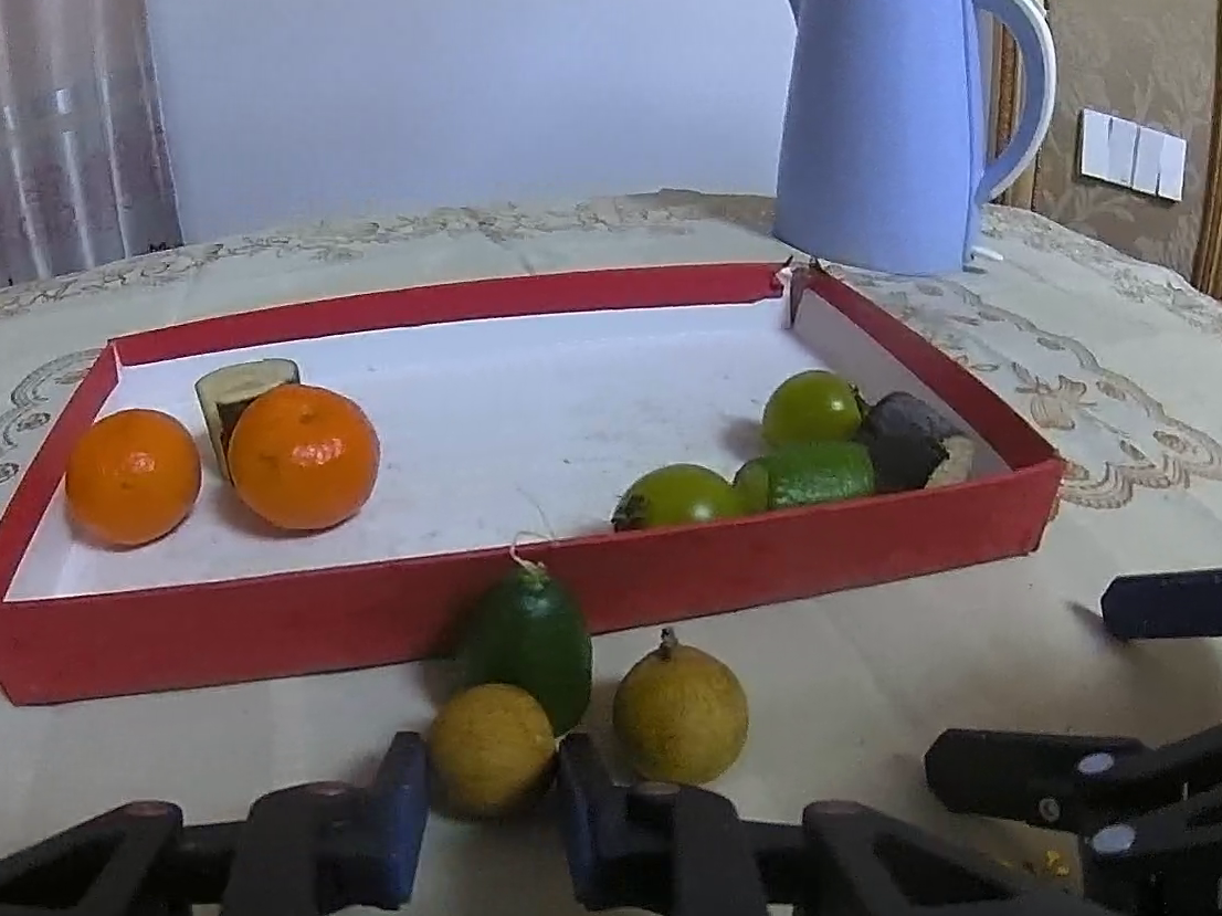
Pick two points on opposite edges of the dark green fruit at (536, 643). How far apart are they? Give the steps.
Actual size ~ 2.9 cm
Endpoints: (471, 609), (592, 672)
Size in the image = sqrt((592 - 471)**2 + (672 - 609)**2) = 136 px
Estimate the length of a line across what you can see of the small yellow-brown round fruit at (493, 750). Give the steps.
Actual size ~ 2.5 cm
Endpoints: (472, 686), (515, 813)
Size in the image = sqrt((515 - 472)**2 + (813 - 686)**2) = 134 px
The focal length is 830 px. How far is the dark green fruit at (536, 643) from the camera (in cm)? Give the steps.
Distance from the camera = focal length * actual size / size in the image = 830 * 2.9 / 136 = 17.7 cm
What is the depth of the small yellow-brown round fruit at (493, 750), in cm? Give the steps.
Distance from the camera = focal length * actual size / size in the image = 830 * 2.5 / 134 = 15.5 cm
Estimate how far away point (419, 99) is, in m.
1.072
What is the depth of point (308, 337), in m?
0.337
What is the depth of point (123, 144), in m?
1.118
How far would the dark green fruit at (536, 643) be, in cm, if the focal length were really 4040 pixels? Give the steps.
Distance from the camera = focal length * actual size / size in the image = 4040 * 2.9 / 136 = 86.1 cm
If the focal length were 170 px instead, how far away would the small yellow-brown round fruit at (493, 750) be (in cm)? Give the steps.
Distance from the camera = focal length * actual size / size in the image = 170 * 2.5 / 134 = 3.2 cm
